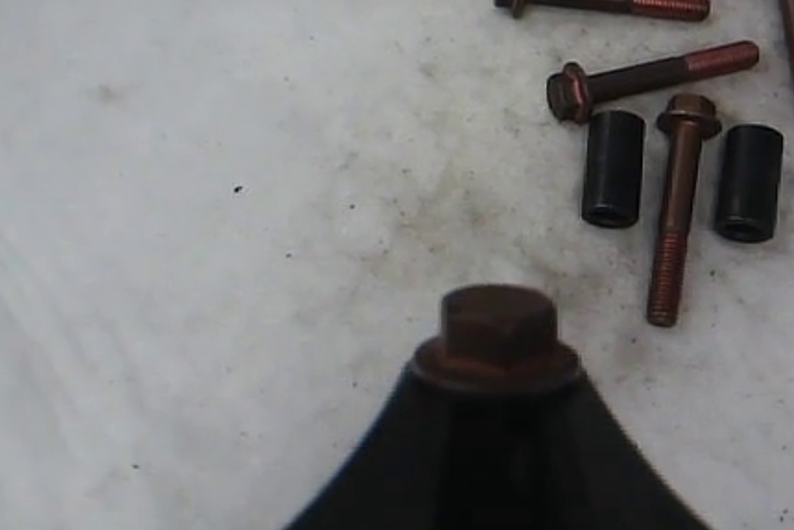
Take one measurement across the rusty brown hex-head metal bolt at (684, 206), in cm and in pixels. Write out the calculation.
Physical span ≈ 7.0 cm
Opposite edges: (678, 316), (691, 94)
Span in the image = √((691 − 678)² + (316 − 94)²) = 222 px
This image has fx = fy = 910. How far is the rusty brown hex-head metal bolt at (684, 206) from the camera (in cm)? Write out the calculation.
Distance = focal length × physical span / span in the image = 910 × 7.0 / 222 = 28.7 cm
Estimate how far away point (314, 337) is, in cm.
26.7
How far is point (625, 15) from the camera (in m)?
0.318
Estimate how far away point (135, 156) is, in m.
0.286
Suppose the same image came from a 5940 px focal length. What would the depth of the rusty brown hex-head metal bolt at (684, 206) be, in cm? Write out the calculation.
Distance = focal length × physical span / span in the image = 5940 × 7.0 / 222 = 187.3 cm
